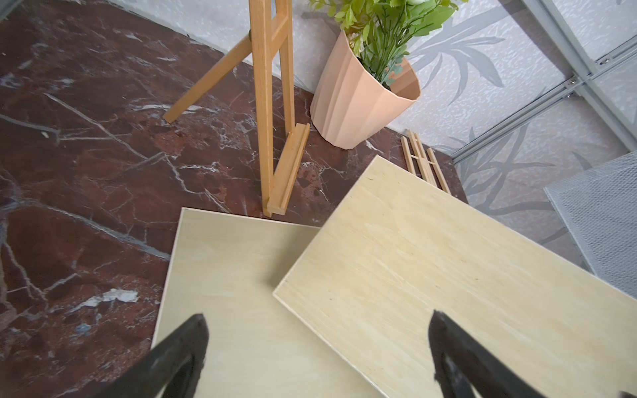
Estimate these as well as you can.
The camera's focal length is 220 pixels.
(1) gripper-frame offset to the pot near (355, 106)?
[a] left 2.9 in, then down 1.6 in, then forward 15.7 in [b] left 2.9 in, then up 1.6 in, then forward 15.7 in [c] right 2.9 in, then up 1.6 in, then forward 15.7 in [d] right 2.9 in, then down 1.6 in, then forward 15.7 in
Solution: c
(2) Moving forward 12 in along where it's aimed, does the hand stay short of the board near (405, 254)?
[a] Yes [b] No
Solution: b
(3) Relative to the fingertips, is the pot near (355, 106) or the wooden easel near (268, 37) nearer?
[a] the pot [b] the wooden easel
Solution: b
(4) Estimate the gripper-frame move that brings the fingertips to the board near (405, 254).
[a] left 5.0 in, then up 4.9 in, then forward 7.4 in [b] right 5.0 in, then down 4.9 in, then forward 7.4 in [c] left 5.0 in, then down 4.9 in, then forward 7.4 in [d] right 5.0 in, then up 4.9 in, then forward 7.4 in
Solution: b
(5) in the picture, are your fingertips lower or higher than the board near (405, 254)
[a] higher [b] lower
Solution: b
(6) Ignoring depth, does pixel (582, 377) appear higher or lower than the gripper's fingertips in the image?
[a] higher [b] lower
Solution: b
